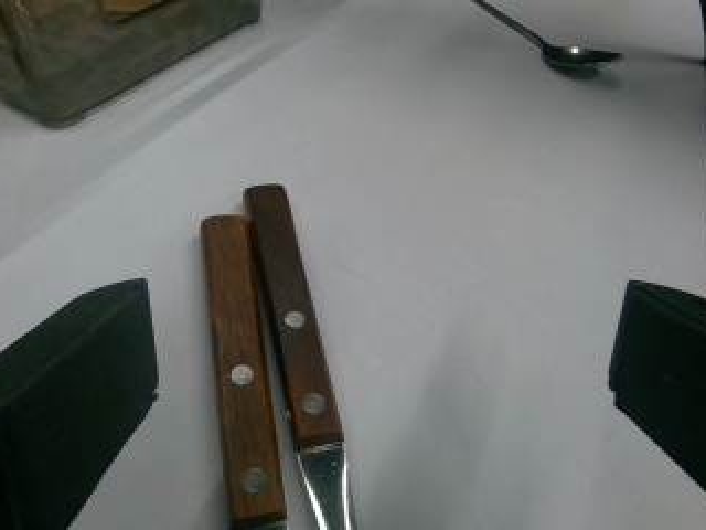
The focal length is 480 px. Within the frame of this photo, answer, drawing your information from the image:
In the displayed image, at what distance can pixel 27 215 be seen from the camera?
0.163 meters

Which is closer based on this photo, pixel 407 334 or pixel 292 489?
pixel 292 489

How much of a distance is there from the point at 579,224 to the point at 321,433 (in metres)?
0.148

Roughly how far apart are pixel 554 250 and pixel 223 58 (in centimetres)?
18.9

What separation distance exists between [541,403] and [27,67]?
21.5 centimetres

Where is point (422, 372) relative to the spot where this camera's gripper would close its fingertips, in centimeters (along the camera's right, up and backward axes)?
(1.5, -2.7, -3.6)

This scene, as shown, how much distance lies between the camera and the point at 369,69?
0.264m

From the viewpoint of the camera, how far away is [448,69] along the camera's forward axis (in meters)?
0.278

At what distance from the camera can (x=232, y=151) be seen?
201mm

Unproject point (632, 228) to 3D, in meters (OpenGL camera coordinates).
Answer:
(0.121, 0.016, -0.211)

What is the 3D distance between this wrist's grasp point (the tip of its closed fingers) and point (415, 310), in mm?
54

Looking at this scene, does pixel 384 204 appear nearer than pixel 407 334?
No

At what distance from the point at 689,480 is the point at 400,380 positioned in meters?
0.087

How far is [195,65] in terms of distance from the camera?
23.9 cm

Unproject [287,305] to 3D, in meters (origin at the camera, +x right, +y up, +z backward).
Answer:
(-0.020, -0.012, -0.145)

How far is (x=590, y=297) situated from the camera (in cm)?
18.1

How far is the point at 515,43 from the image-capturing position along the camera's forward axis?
0.316 meters

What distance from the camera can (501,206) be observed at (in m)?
0.207

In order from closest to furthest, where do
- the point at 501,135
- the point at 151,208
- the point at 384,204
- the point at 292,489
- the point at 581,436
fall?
the point at 292,489 → the point at 581,436 → the point at 151,208 → the point at 384,204 → the point at 501,135

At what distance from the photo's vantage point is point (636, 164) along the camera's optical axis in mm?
245

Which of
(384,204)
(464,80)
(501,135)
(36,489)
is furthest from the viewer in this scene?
(464,80)

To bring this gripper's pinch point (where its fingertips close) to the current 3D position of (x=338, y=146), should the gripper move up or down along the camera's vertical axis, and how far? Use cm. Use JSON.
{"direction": "up", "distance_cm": 6.0}

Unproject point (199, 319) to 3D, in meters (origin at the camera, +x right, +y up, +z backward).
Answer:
(-0.048, -0.017, -0.148)

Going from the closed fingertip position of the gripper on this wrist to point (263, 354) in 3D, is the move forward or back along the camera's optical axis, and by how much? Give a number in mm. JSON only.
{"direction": "forward", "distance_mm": 21}

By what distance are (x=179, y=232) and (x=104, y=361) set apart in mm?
105

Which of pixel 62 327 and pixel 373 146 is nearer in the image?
pixel 62 327

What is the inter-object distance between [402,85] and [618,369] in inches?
8.37
